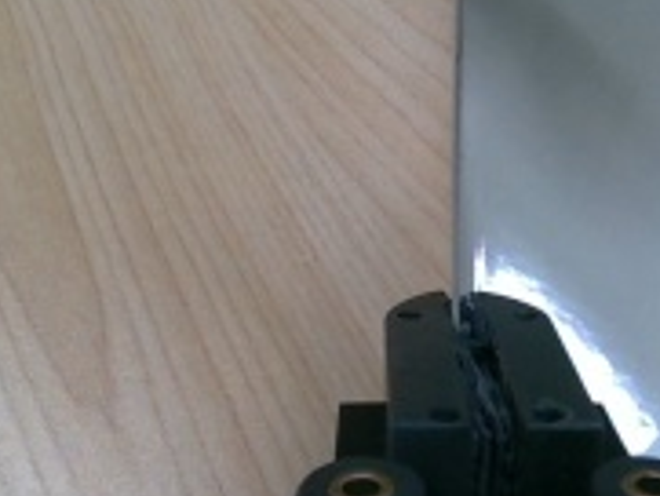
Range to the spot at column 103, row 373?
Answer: Around 4.8 inches.
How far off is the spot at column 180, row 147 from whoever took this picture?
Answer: Around 5.8 inches.
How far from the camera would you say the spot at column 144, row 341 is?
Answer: Around 4.9 inches.
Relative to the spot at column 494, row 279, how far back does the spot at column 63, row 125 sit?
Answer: Around 1.4 inches.
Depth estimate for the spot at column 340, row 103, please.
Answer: Around 5.9 inches.
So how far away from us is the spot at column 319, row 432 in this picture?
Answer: Around 4.5 inches.
